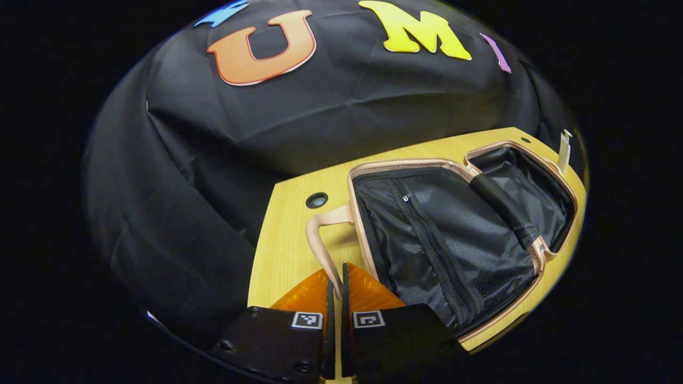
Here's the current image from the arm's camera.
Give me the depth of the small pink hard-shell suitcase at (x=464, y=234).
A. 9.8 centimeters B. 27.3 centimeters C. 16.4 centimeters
C
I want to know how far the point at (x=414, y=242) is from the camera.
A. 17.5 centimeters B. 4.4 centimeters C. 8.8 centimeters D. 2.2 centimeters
A
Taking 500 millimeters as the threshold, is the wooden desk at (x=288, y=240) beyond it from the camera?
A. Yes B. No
B
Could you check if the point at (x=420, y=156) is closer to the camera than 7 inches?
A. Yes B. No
B
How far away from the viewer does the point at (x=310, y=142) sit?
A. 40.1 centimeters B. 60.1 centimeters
A
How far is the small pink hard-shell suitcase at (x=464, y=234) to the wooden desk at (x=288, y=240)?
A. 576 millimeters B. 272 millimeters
B
